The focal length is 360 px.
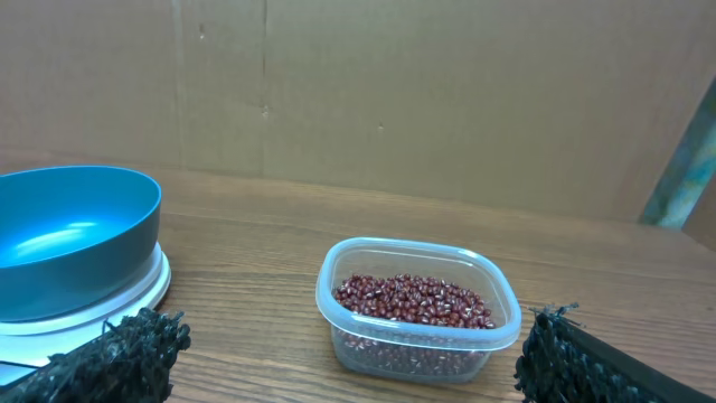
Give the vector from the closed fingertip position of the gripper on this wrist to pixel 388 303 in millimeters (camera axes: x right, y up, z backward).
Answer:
(28, -52, -206)

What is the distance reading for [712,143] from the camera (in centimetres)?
55.6

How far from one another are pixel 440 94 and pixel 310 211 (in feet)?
0.87

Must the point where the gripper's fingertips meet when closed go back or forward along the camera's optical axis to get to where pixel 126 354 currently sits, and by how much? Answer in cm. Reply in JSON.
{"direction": "back", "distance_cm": 2.1}

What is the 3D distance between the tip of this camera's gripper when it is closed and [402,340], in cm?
16.5

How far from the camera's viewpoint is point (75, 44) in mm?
561

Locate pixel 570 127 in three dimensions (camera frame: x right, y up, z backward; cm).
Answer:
(33.5, 11.3, -56.1)

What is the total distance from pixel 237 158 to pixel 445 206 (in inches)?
14.21

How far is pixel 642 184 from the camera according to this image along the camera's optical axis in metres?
0.59

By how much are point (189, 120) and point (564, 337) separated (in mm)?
631

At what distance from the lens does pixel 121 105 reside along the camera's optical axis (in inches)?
23.52

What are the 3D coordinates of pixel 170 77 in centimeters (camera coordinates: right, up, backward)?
(-29.3, 19.3, -57.3)

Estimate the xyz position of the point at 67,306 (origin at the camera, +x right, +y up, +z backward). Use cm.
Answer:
(-20.7, -7.7, -25.9)

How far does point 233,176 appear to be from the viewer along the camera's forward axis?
62.3cm

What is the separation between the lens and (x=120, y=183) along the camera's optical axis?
36.0 centimetres

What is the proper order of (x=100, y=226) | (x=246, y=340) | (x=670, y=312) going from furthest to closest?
(x=670, y=312)
(x=100, y=226)
(x=246, y=340)

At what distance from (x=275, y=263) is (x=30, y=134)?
1.823 feet

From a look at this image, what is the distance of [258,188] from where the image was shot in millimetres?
591

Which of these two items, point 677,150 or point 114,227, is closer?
point 114,227

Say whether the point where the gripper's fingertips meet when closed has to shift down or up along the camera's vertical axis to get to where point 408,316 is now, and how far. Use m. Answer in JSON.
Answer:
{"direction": "down", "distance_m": 0.057}

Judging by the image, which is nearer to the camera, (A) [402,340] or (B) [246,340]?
(A) [402,340]

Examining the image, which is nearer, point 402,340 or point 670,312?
point 402,340

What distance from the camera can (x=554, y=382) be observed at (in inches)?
3.32

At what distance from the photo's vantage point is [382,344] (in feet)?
0.84

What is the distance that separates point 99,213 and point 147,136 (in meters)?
0.30

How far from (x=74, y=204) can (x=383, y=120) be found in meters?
0.41

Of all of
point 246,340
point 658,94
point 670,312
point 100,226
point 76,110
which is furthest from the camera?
point 76,110
